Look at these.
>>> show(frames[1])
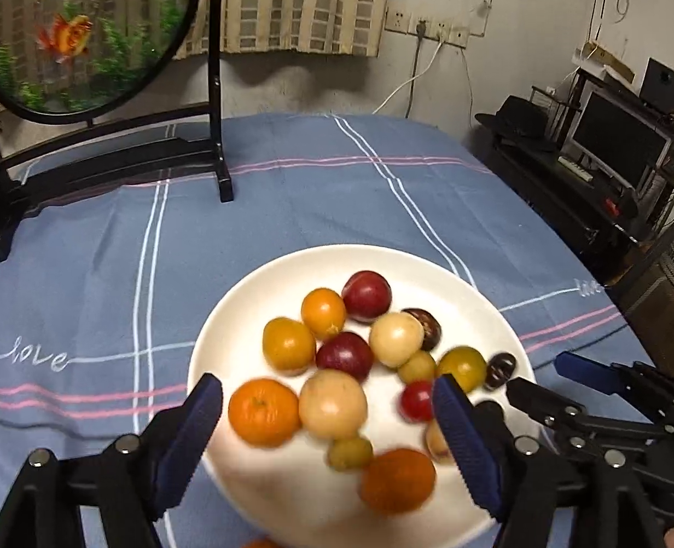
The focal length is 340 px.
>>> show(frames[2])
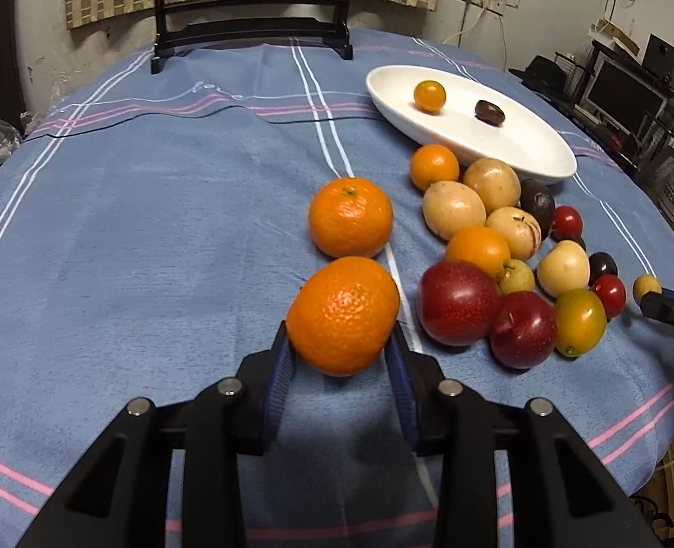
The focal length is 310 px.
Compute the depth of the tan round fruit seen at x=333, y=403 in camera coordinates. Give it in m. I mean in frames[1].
0.181 m
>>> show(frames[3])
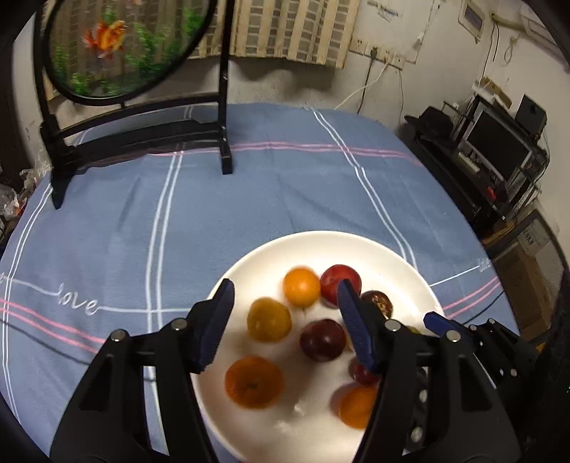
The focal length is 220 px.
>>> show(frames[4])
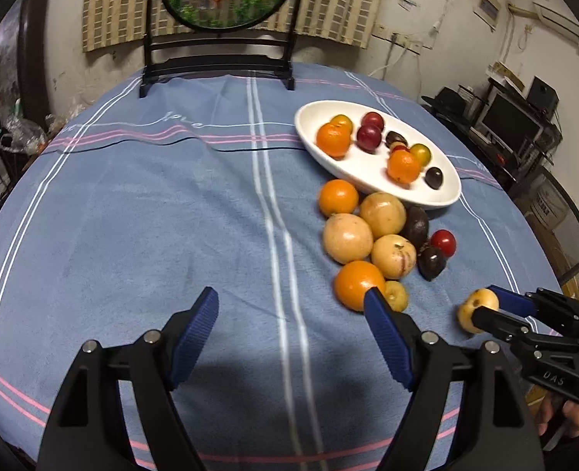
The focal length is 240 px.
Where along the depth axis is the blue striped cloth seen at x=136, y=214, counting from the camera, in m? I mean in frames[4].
0.189 m
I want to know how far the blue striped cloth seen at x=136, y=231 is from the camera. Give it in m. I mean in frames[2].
0.164 m
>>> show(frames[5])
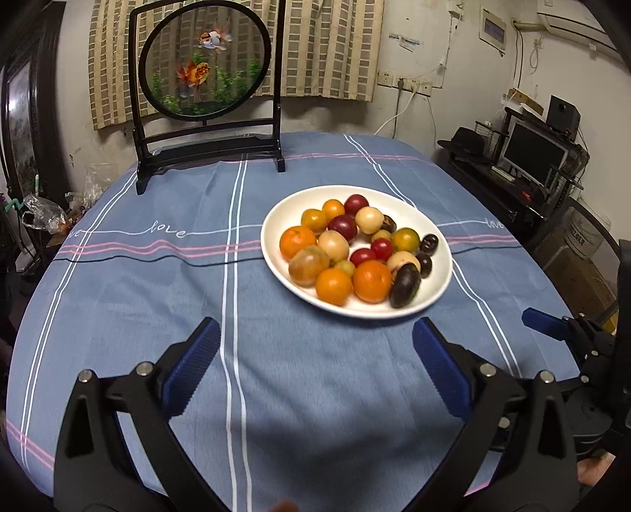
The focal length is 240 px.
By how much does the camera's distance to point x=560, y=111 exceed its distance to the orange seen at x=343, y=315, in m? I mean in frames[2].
0.798 m
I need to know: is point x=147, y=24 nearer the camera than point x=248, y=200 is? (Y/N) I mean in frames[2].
N
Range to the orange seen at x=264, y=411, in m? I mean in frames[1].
0.179 m
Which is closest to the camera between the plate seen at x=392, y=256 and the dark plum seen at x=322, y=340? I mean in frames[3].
The dark plum
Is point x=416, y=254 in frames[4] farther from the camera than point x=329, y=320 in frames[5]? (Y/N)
N
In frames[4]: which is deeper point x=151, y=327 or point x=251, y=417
Point x=151, y=327
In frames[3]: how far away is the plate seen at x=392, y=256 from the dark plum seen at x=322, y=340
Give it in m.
0.131 m
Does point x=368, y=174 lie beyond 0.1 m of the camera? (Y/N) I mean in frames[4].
Y
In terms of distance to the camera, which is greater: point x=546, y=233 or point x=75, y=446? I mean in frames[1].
Point x=546, y=233
